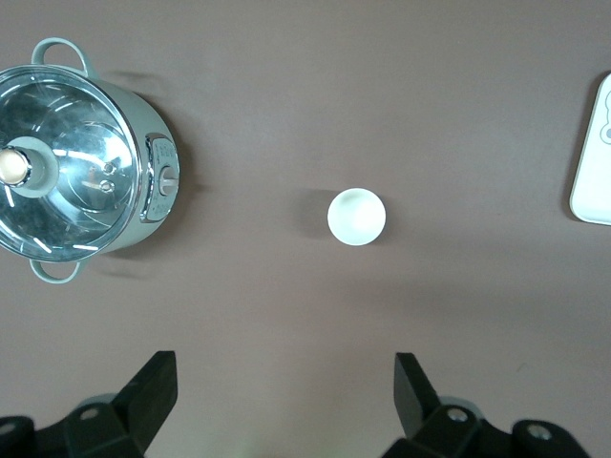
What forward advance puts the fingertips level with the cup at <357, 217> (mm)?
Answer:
341 mm
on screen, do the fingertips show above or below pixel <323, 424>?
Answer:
above
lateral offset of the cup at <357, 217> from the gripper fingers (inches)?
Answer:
right 3.0 in
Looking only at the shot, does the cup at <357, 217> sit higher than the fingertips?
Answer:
yes
